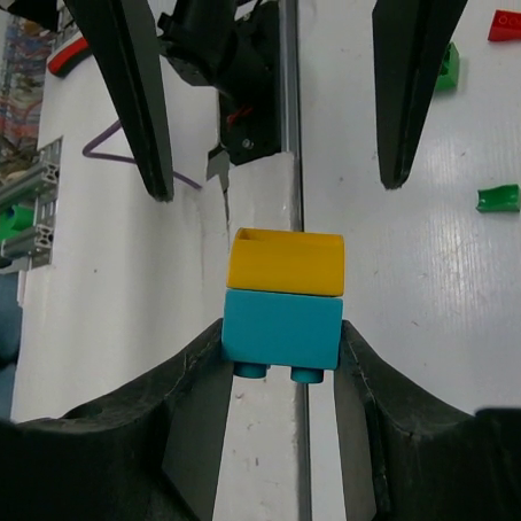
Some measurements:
Guess how far the yellow brick @ (271, 261) is from the lens. Use inches. Number only.

4.9

How far does the yellow brick @ (271, 261) extend at its longest in inches? Number only.

1.2

